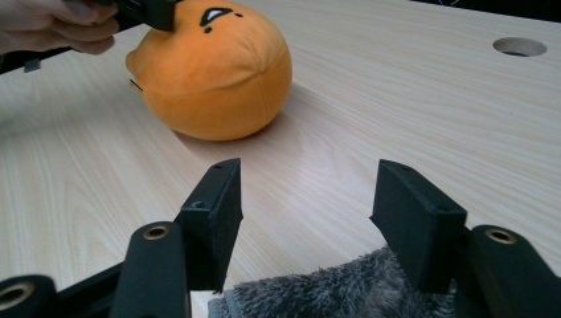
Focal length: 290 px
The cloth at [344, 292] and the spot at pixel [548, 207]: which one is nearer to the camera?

the cloth at [344, 292]

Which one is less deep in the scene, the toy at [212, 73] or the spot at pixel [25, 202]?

the toy at [212, 73]

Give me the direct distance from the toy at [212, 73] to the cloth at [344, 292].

~16.0 cm

